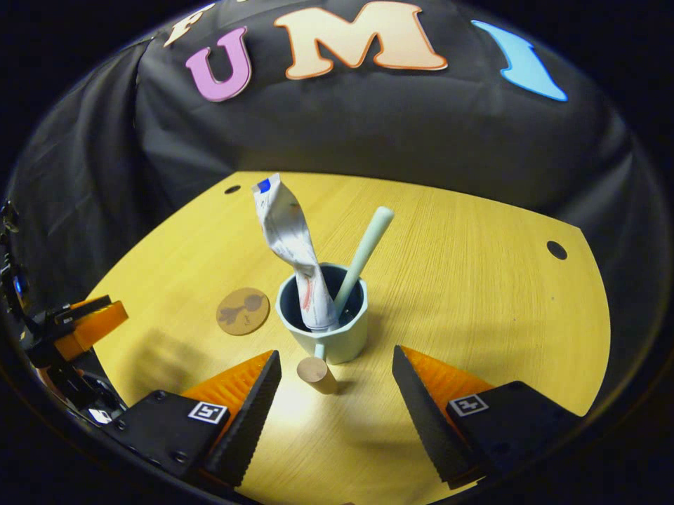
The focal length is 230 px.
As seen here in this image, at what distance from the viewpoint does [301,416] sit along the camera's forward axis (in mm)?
167

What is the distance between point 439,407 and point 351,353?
0.451 ft

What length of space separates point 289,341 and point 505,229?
1.413 ft

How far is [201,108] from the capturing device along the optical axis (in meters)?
0.524

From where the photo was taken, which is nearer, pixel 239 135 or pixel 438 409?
pixel 438 409

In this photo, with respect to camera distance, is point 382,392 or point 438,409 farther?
point 382,392

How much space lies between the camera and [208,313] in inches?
11.21

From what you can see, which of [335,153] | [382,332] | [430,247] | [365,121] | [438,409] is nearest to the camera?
[438,409]

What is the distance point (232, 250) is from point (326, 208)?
21.7cm

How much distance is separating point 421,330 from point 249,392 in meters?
0.204

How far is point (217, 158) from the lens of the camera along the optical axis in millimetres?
708

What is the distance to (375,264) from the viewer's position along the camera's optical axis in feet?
1.066

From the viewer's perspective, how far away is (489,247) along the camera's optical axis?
0.315 meters

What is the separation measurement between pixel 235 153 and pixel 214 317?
0.669 meters

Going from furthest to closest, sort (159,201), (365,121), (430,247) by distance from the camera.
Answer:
(159,201) → (365,121) → (430,247)

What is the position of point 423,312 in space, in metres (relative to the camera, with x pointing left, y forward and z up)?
(-0.104, 0.249, -0.082)

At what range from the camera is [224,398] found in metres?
0.073

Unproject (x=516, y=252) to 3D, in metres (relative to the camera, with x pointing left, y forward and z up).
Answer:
(-0.305, 0.294, 0.003)

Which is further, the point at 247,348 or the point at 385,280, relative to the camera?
the point at 385,280

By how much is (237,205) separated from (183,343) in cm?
41.8

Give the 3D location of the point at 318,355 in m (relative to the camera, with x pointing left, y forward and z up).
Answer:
(0.014, 0.151, -0.086)

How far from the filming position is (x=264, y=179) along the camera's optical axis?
664 mm

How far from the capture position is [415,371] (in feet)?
0.338
